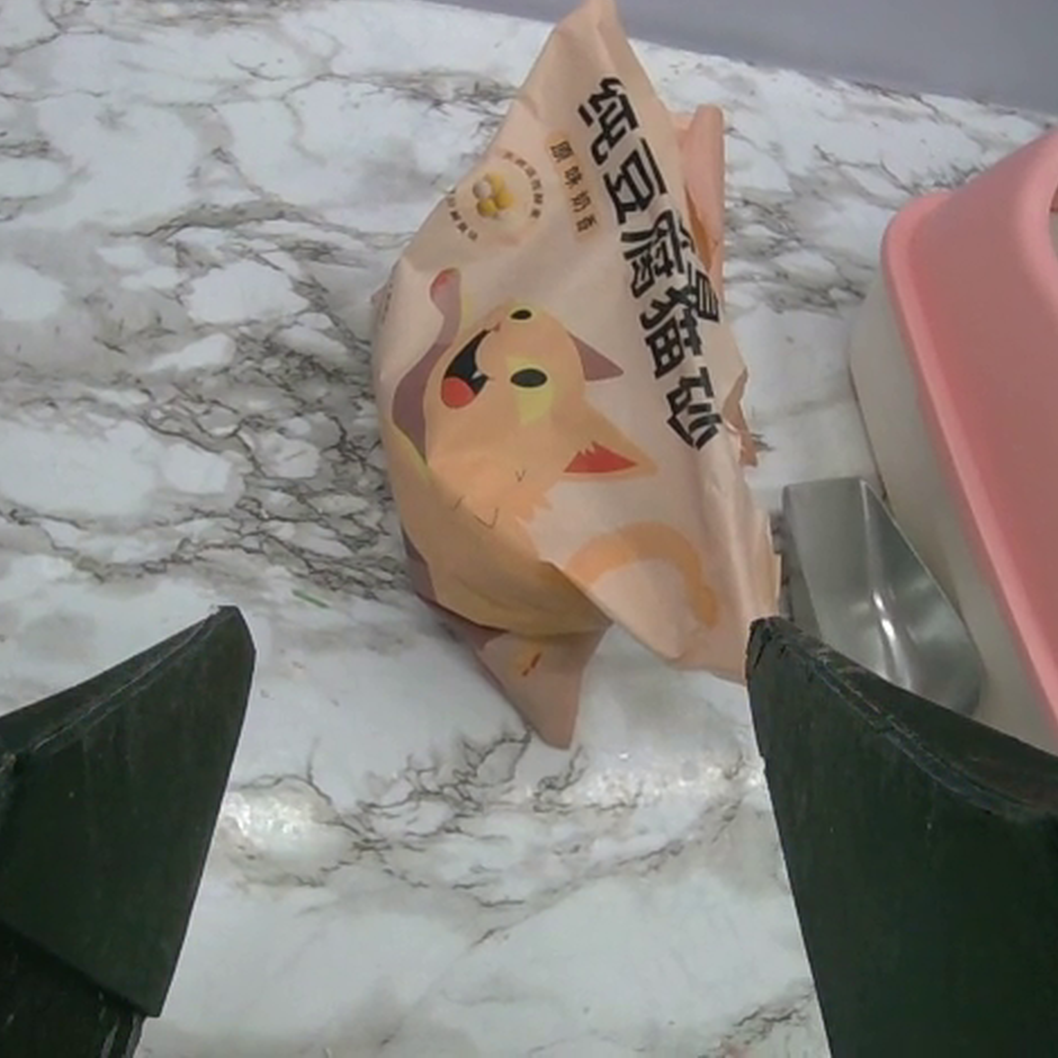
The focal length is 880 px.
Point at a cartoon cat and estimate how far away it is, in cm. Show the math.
Position in the image: (494, 426)
Edges: (407, 548), (642, 451)
Span in pixels = √((642 − 407)² + (548 − 451)²) = 254 px
True span ≈ 10.3 cm
Distance = focal length × true span / span in pixels = 880 × 10.3 / 254 = 35.7 cm
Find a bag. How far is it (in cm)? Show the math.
Position in the image: (559, 372)
Edges: (376, 394), (738, 350)
Span in pixels = √((738 − 376)² + (394 − 350)²) = 365 px
True span ≈ 14.6 cm
Distance = focal length × true span / span in pixels = 880 × 14.6 / 365 = 35.2 cm
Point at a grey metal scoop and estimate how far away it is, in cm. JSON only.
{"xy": [865, 595], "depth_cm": 46.1}
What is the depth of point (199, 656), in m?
0.128
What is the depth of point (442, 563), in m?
0.341
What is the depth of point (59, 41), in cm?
48.8
